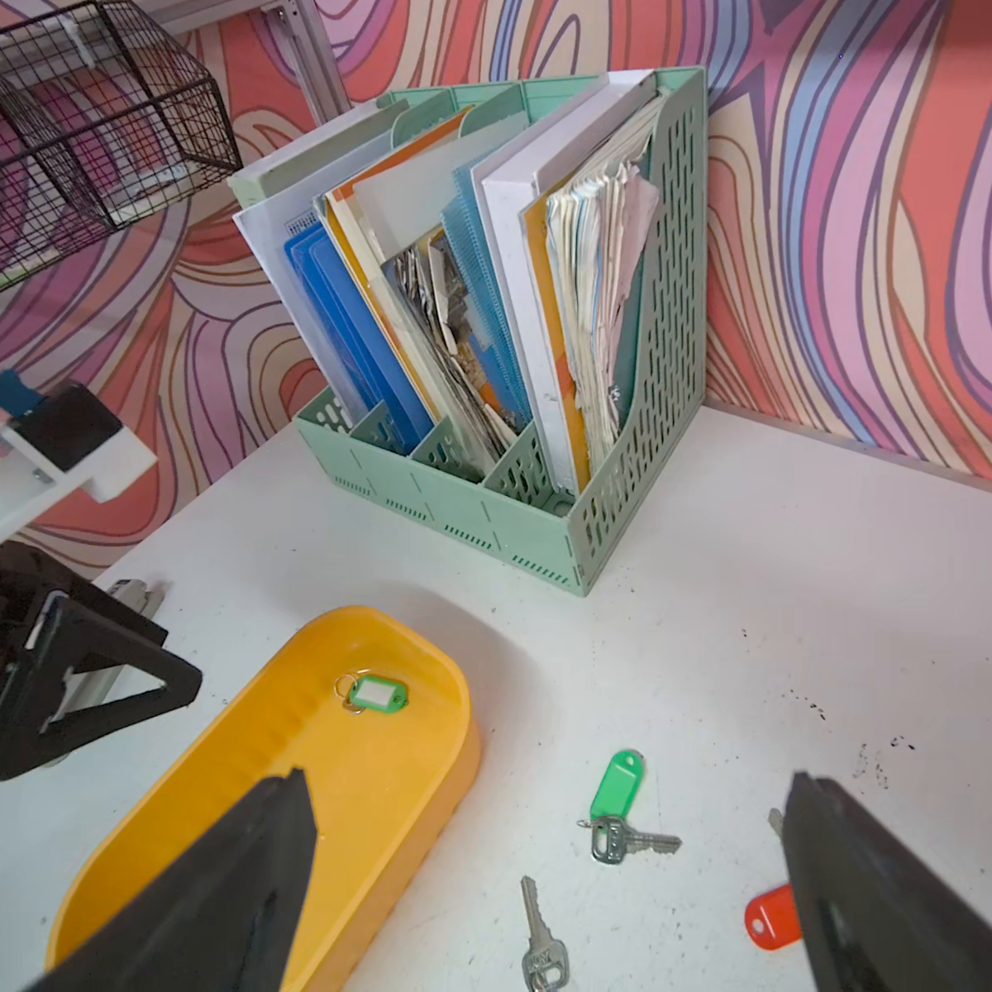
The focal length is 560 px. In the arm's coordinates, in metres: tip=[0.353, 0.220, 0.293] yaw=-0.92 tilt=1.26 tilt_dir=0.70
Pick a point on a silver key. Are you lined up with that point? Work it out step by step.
Silver key: pixel (547, 952)
Spot straight below the gripper: below the picture
Offset right in the picture ≈ -0.052 m
Offset up in the picture ≈ 0.022 m
Picture right, in the arm's axes = (cos(yaw), sin(yaw)) = (cos(-0.92), sin(-0.92)) = (0.606, -0.796)
Picture up, in the arm's axes = (-sin(yaw), cos(yaw)) = (0.796, 0.606)
Move = offset right · picture right + offset up · picture up = -0.052 · (0.606, -0.796) + 0.022 · (0.796, 0.606) = (-0.014, 0.055) m
New position = tip + move = (0.353, 0.220) + (-0.014, 0.055) = (0.339, 0.275) m
Distance to move = √((-0.014)² + 0.055²) = 0.057 m
Lined up (within 0.02 m)? 0.057 ≥ 0.02, so no
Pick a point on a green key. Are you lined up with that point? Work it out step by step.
Green key: pixel (624, 773)
Spot straight below the gripper: below the picture
Offset right in the picture ≈ -0.001 m
Offset up in the picture ≈ 0.108 m
Picture right, in the arm's axes = (cos(yaw), sin(yaw)) = (cos(-0.92), sin(-0.92)) = (0.606, -0.796)
Picture up, in the arm's axes = (-sin(yaw), cos(yaw)) = (0.796, 0.606)
Move = offset right · picture right + offset up · picture up = -0.001 · (0.606, -0.796) + 0.108 · (0.796, 0.606) = (0.085, 0.066) m
New position = tip + move = (0.353, 0.220) + (0.085, 0.066) = (0.438, 0.286) m
Distance to move = √(0.085² + 0.066²) = 0.108 m
Lined up (within 0.02 m)? 0.108 ≥ 0.02, so no
